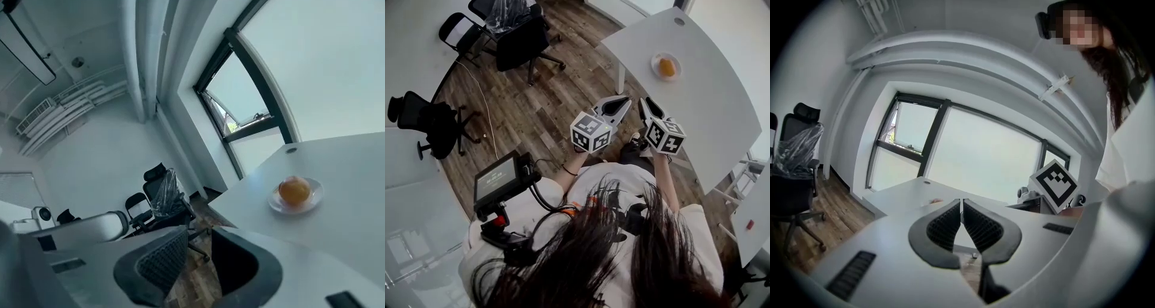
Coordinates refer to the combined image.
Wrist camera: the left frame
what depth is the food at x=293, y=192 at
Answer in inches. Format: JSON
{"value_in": 8.7}
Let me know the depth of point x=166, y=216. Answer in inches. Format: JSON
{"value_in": 53.3}
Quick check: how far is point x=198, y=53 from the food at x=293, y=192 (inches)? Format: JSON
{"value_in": 52.6}
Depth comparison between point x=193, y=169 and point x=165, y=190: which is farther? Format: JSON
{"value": "point x=193, y=169"}
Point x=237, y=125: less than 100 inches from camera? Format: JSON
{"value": true}
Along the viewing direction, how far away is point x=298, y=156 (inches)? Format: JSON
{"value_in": 16.7}
